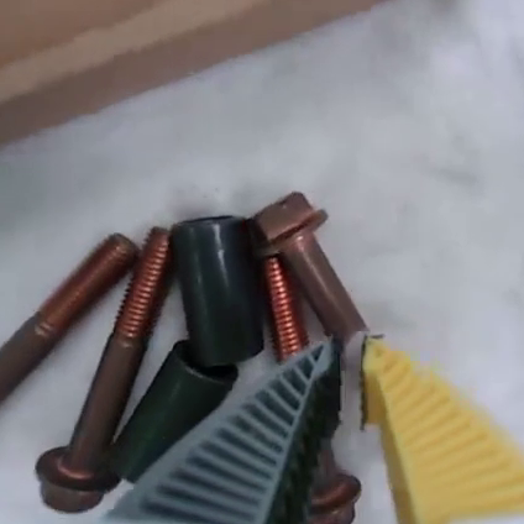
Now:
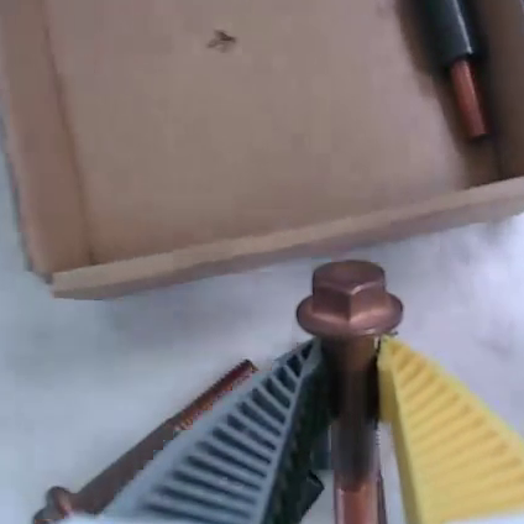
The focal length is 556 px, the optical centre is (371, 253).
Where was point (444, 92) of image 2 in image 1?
out of view
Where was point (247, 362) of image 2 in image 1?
[117, 236]
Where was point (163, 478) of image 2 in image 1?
on the gripper
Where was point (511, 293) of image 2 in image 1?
[480, 92]
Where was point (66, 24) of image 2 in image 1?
out of view
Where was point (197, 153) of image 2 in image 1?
out of view
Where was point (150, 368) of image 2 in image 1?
[0, 253]
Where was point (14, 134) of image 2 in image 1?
out of view
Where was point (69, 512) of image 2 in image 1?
out of view
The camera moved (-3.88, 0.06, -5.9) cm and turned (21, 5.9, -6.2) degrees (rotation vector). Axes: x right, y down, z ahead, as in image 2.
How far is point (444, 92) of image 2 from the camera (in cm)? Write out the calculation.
In image 1: out of view, so can't triangulate
Depth: about 22.2 cm
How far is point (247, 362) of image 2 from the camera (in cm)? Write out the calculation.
In image 1: (117, 236)
Lens distortion: small
With the camera's turn undone = (117, 236) rotated by (-21, -5.9, 6.2) degrees = (21, 417)
Shift in x = 21 - 247 = -226 px
Pixels from centre = 21 - 371 = -350 px
Depth = (focal length * move right - pixels from centre * move ahead) / shift = (556 * (-3.88) - (-350) * (-5.9)) / (-226) = (-2157.28 - 2065) / (-226) = -4222.28 / (-226) = 18.7 cm
